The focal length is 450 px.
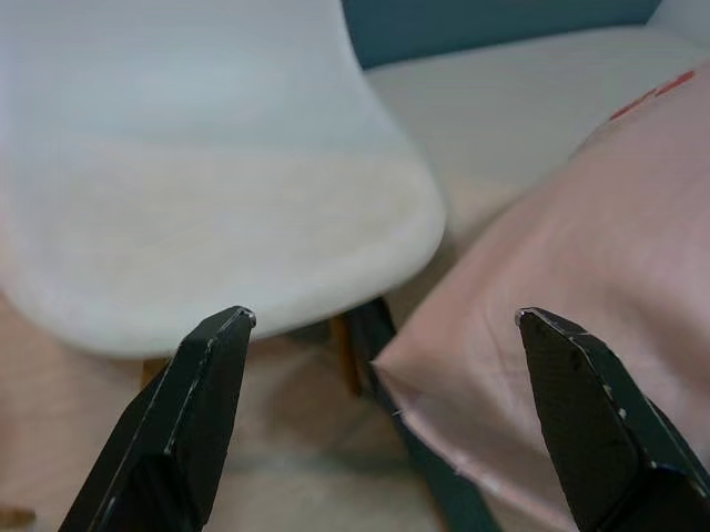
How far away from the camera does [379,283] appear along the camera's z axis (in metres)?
0.478

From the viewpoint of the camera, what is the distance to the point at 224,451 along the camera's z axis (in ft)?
0.300

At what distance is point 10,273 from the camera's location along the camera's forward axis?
390mm

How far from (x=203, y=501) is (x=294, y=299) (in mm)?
359

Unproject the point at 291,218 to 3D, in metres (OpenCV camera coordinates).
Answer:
(-0.076, -0.050, 0.509)

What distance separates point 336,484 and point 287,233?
50.4 centimetres

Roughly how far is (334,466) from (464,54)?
2.790 feet

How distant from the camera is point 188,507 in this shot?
0.075m

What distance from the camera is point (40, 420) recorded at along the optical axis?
78.2cm

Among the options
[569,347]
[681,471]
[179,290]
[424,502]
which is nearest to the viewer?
[681,471]

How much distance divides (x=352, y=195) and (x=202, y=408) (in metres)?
0.483

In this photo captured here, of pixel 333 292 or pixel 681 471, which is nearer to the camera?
pixel 681 471

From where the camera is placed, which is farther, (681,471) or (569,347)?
(569,347)

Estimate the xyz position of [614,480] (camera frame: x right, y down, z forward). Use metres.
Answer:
(0.042, 0.036, 0.075)

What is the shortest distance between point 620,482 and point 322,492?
2.581ft

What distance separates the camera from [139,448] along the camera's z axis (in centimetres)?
6.7

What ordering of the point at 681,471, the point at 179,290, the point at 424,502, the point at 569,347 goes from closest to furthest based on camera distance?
the point at 681,471 < the point at 569,347 < the point at 179,290 < the point at 424,502

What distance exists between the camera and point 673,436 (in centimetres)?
7.1

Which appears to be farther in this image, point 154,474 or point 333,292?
point 333,292

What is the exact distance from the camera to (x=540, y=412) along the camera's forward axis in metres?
0.107

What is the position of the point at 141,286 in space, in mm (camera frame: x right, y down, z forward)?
(-196, 21, 406)

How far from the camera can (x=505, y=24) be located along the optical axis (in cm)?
89.6
